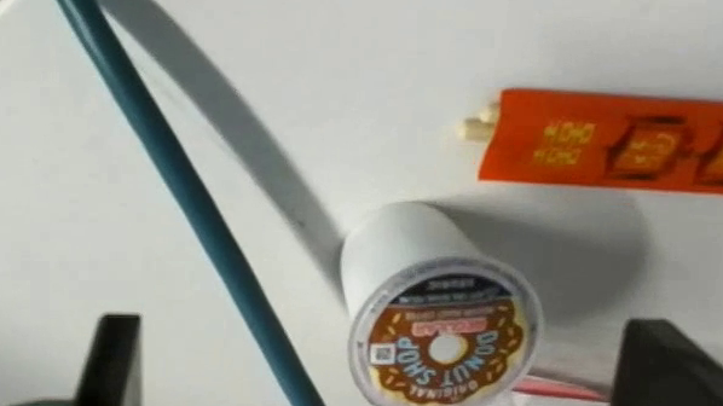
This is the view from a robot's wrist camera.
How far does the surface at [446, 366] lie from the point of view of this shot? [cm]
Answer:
22.8
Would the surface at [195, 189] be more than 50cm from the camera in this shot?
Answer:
Nope.
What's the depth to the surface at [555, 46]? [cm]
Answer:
24.8
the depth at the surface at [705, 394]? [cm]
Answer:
14.1
